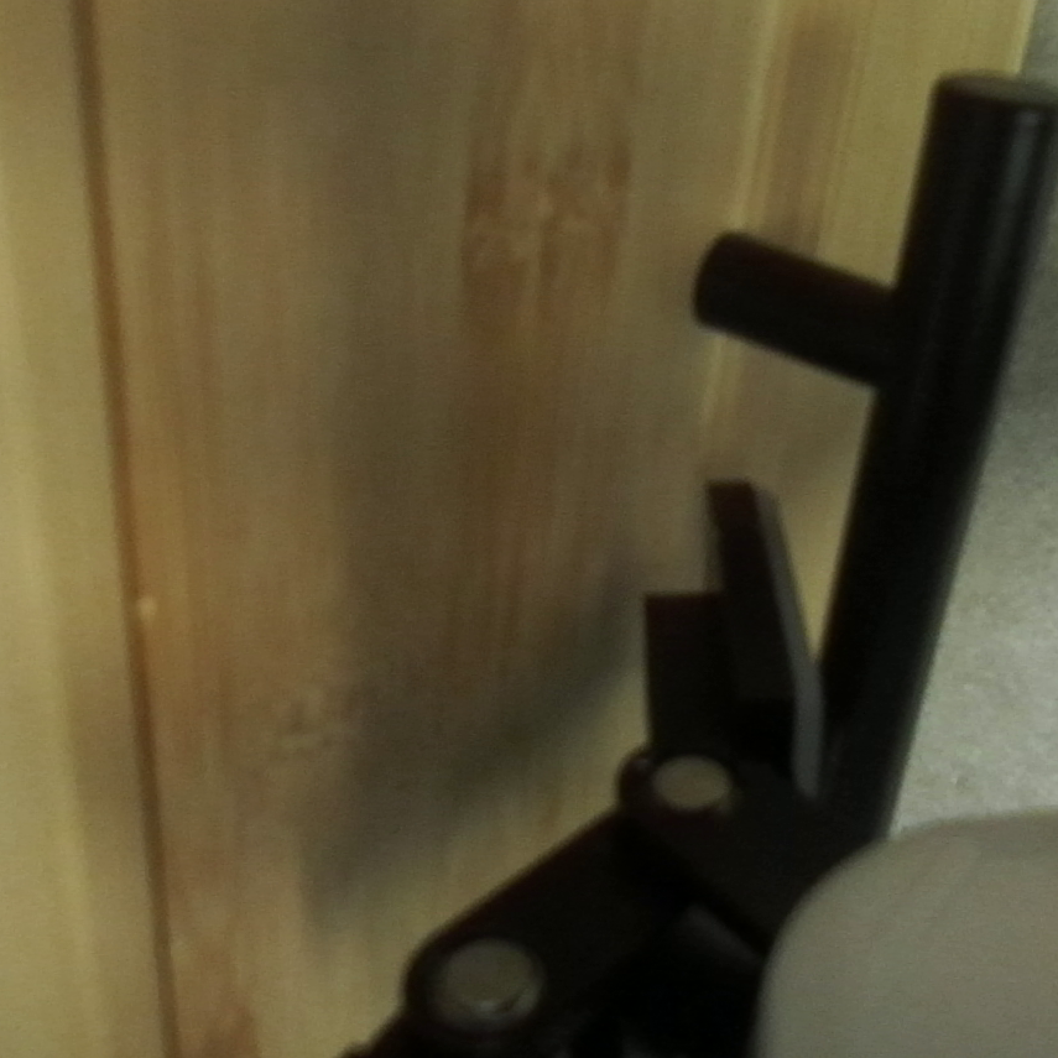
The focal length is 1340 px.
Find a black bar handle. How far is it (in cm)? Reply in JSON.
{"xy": [1001, 120], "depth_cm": 11.1}
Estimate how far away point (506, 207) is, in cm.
10.4
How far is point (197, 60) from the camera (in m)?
0.07
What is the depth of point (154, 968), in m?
0.10
